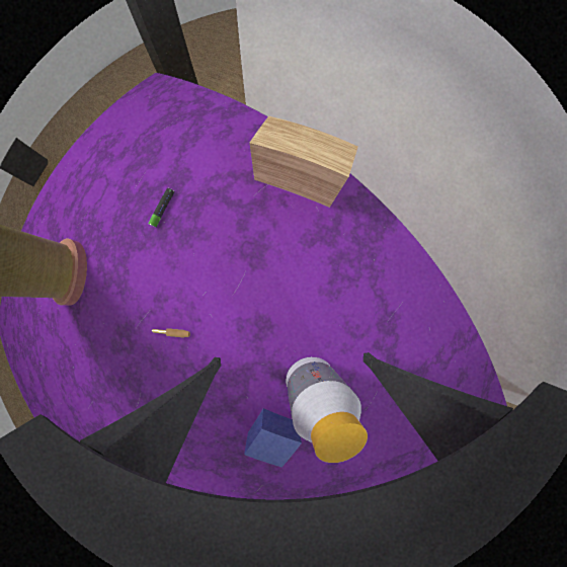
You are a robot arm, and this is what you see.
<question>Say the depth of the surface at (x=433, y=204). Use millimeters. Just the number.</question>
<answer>367</answer>
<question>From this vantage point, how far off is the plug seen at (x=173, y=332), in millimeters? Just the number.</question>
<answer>173</answer>
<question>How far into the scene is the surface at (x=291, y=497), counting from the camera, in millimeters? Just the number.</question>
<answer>169</answer>
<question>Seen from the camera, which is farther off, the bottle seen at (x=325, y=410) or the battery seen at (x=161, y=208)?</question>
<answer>battery</answer>
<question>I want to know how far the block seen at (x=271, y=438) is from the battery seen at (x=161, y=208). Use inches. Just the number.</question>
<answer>9.7</answer>
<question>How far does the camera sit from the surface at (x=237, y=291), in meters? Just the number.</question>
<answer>0.186</answer>
